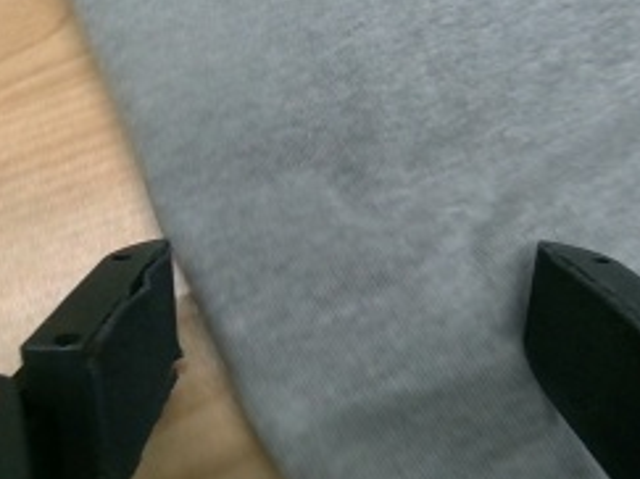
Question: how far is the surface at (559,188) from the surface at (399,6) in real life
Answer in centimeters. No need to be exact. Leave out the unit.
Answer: 5

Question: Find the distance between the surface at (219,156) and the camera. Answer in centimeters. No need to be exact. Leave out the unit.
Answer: 10

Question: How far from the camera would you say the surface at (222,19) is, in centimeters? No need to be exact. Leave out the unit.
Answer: 11

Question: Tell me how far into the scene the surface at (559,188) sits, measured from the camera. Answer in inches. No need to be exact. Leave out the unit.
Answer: 4

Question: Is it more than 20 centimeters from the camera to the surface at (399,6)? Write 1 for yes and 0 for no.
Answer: 0

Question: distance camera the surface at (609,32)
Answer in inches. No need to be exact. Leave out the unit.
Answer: 4

